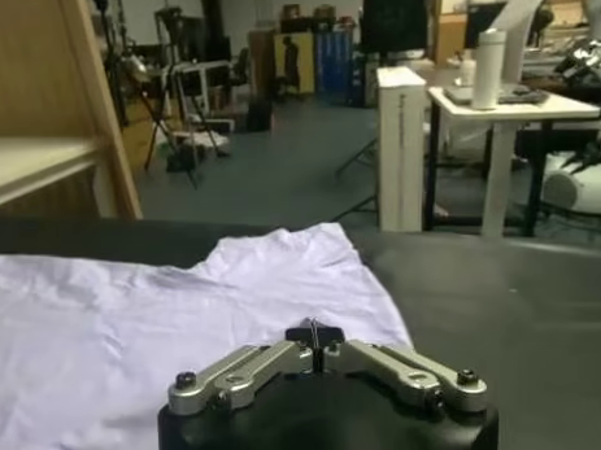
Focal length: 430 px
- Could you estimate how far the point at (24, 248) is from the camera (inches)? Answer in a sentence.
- In camera coordinates, the point at (24, 248) has a depth of 21.0 inches.
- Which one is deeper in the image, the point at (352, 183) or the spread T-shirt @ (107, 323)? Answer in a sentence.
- Of the spread T-shirt @ (107, 323) and the point at (352, 183), the more distant from the viewpoint is the point at (352, 183).
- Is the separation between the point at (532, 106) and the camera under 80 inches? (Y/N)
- Y
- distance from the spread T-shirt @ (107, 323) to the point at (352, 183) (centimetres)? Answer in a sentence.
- Measured in 3D, the distance from the spread T-shirt @ (107, 323) to the point at (352, 183) is 292.6 centimetres.
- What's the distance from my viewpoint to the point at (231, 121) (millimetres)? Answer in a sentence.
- The distance from the camera to the point at (231, 121) is 5164 millimetres.
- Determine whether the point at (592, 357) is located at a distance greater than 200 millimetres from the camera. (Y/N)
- Y
